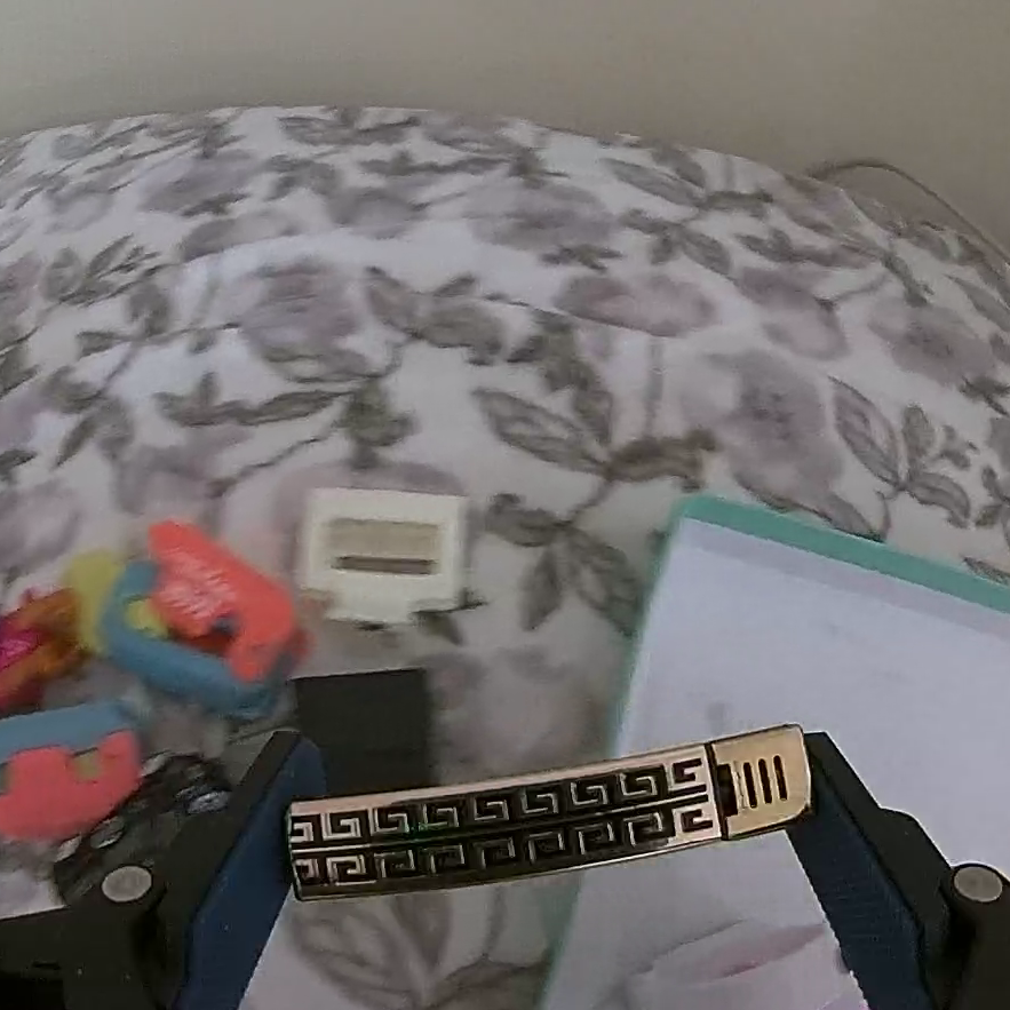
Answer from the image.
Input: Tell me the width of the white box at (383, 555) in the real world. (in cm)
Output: 5.6 centimetres
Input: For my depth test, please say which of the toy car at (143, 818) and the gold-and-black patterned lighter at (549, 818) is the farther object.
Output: the toy car
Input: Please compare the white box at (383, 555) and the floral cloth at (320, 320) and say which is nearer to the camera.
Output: the white box
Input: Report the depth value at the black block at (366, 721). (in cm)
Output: 19.1 centimetres
